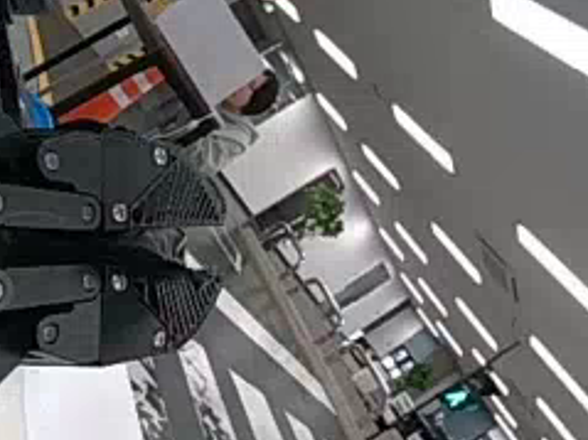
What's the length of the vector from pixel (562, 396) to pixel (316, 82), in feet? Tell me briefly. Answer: It comes to 18.7 ft.
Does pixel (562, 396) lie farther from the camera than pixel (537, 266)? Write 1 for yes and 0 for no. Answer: 1
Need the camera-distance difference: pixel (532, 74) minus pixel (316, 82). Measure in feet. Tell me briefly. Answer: -16.5 ft.
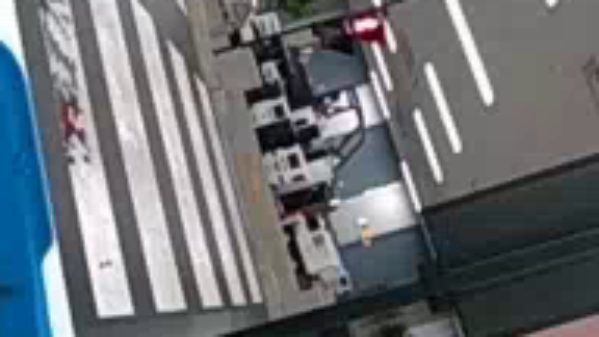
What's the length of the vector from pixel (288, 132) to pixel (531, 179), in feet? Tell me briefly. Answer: It comes to 25.7 ft.
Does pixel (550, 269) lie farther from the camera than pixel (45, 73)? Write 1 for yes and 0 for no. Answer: 0
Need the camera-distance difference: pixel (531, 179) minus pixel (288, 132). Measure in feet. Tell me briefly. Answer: -25.5 ft.
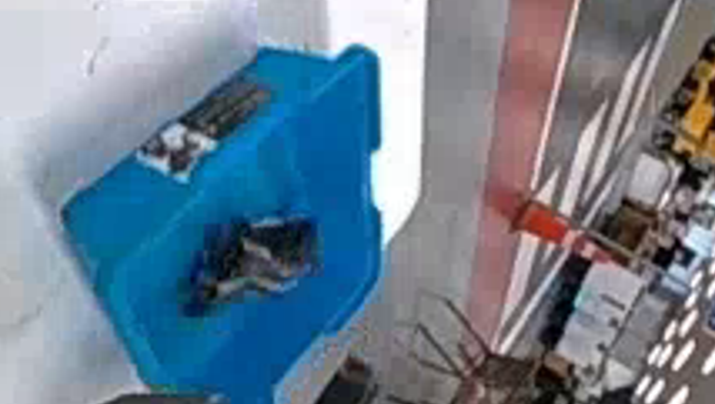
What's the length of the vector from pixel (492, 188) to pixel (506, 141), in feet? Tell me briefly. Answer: It comes to 1.0 ft.
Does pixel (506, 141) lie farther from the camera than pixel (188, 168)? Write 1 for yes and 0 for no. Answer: 1
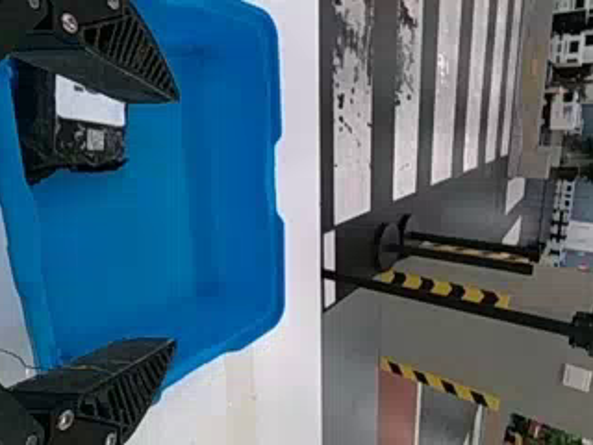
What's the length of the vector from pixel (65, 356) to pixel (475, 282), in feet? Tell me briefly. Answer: It comes to 8.2 ft.
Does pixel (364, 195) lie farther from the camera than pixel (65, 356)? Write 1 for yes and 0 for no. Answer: 1
